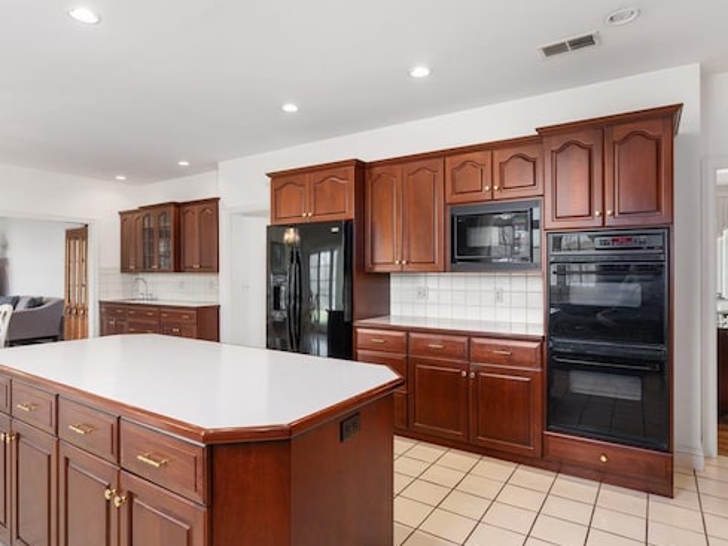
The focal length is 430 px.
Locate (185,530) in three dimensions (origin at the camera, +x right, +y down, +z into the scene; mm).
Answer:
(-499, 720, 1238)

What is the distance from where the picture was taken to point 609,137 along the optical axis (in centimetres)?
262

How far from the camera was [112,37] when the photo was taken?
2.46 meters

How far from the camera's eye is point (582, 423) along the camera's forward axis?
2.71 metres

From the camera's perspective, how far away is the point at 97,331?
250 inches

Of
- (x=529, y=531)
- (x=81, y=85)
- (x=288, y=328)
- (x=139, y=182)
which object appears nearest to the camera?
(x=529, y=531)

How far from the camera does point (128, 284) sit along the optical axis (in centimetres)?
670

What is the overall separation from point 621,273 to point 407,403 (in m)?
1.74

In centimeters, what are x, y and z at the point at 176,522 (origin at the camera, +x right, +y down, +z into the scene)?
(-54, 71, 126)

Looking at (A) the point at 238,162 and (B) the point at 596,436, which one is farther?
(A) the point at 238,162

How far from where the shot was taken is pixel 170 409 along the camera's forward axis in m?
1.33

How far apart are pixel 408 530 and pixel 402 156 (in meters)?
2.66

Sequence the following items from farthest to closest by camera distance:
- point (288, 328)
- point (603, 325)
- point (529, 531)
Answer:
point (288, 328) → point (603, 325) → point (529, 531)

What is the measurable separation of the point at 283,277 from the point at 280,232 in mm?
417

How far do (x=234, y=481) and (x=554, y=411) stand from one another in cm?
226

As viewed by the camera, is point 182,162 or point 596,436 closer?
point 596,436

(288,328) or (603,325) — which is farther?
(288,328)

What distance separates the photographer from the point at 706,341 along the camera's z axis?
294cm

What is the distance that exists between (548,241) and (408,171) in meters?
1.28

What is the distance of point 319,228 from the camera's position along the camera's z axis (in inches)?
149

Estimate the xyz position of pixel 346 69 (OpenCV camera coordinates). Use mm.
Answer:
(-117, -1356, 2862)

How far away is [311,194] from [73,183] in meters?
4.14

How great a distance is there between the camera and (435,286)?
3849 mm
